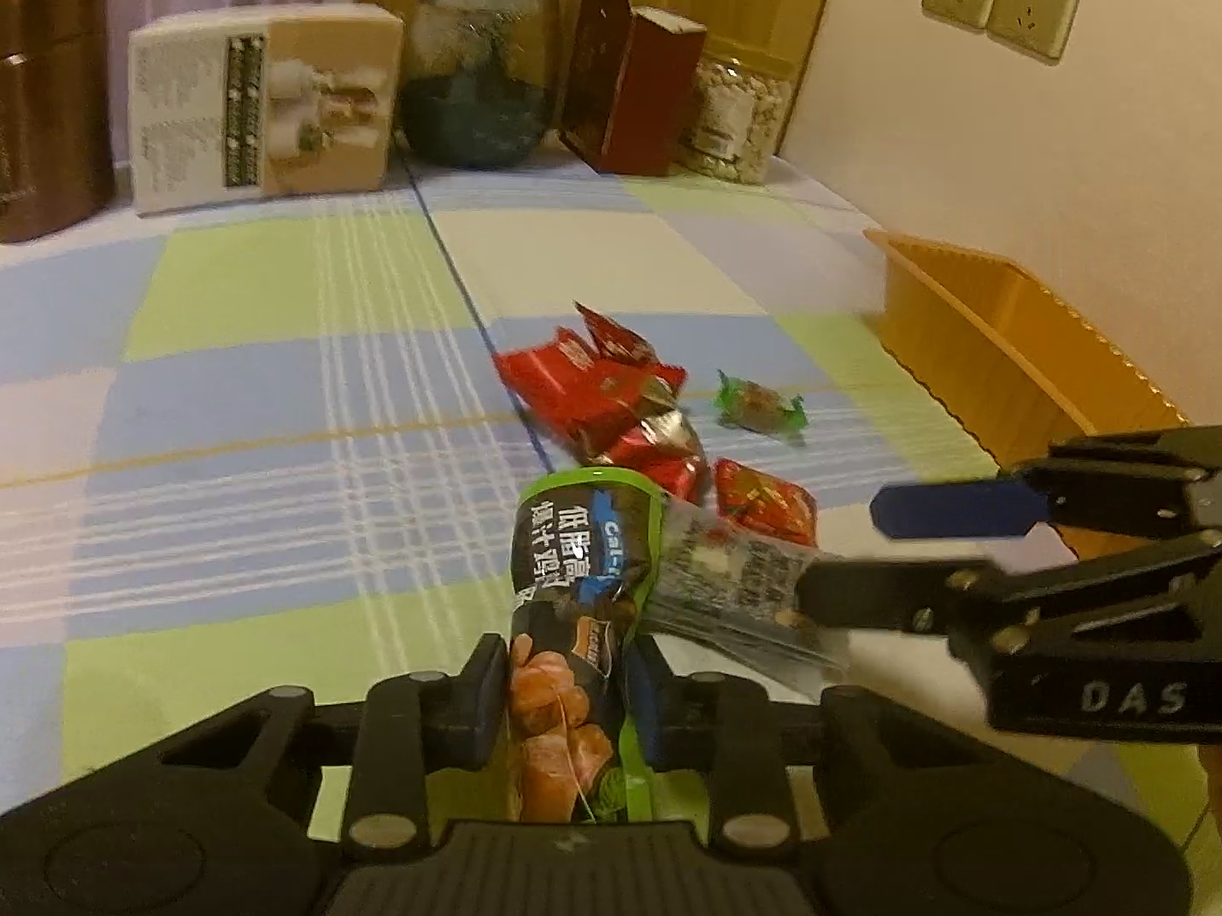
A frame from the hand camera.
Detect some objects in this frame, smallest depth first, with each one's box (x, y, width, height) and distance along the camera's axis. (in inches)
clear plastic packet: [642, 498, 207, 196]; 7.2 in
red candy wrapper: [494, 305, 212, 195]; 8.5 in
red candy wrapper: [715, 459, 102, 88]; 8.6 in
orange plastic basket: [866, 231, 320, 326]; 9.8 in
green wrapped candy: [715, 371, 93, 65]; 10.5 in
white cardboard box: [128, 3, 274, 210]; 12.5 in
glass jar: [678, 54, 117, 131]; 20.0 in

